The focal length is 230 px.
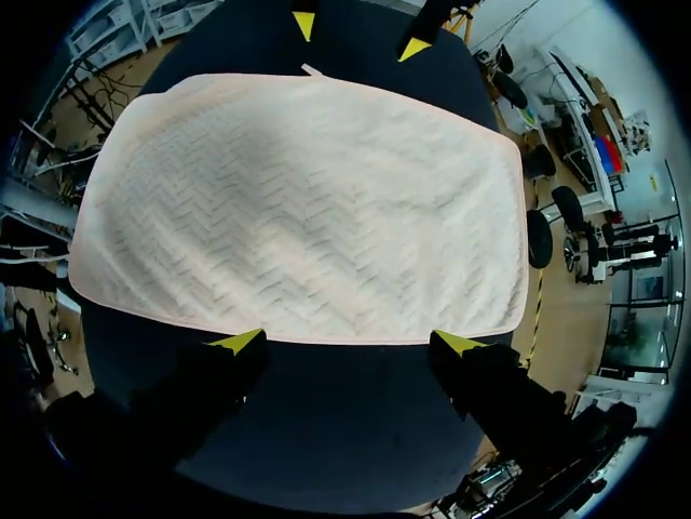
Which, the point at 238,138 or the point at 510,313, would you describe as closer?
the point at 238,138

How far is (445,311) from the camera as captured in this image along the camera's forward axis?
0.833 ft

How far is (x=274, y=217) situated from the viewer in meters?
0.22

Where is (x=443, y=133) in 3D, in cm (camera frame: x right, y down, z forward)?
(13.3, -17.8, 27.5)

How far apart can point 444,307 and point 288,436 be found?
247 millimetres

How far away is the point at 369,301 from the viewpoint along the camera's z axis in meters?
0.23

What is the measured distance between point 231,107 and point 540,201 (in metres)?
1.96

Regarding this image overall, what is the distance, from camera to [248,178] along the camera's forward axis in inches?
8.78

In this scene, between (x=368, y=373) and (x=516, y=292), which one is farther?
(x=516, y=292)

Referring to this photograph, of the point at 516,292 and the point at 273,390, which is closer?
the point at 273,390

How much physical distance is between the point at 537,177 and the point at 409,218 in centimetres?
170.7

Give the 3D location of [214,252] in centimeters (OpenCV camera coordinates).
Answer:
(-14.2, -0.5, 20.6)

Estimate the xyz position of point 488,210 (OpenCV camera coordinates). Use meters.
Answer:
(0.199, -0.068, 0.281)

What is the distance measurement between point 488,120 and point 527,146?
1656mm

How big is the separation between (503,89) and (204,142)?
140.0 centimetres

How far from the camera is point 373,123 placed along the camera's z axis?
24.6cm

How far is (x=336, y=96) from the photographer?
243 mm

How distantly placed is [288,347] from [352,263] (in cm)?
11.0

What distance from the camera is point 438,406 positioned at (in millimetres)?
245

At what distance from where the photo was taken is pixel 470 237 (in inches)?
10.57

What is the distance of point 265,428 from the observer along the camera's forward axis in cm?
19.8
